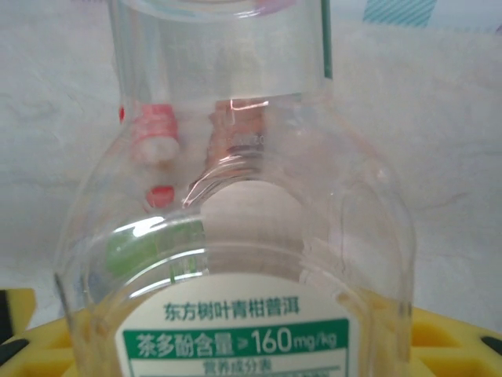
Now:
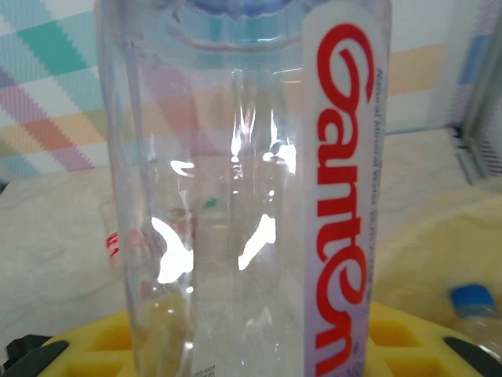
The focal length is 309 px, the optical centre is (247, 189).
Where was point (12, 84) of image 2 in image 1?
out of view
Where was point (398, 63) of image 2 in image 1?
out of view
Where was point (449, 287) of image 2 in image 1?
out of view
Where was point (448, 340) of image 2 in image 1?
on the gripper
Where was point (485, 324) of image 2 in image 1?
out of view
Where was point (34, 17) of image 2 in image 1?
out of view
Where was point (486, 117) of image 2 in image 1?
out of view
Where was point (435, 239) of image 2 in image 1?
out of view
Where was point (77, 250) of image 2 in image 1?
[73, 116]
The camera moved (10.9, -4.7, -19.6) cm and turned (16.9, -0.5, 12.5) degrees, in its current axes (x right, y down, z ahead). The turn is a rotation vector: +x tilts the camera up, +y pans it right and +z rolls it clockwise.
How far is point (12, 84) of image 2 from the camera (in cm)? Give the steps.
Match in image 1: out of view, so can't triangulate
Depth ≈ 61.9 cm
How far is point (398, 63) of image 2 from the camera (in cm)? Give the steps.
Match in image 1: out of view, so can't triangulate
Depth ≈ 52.3 cm
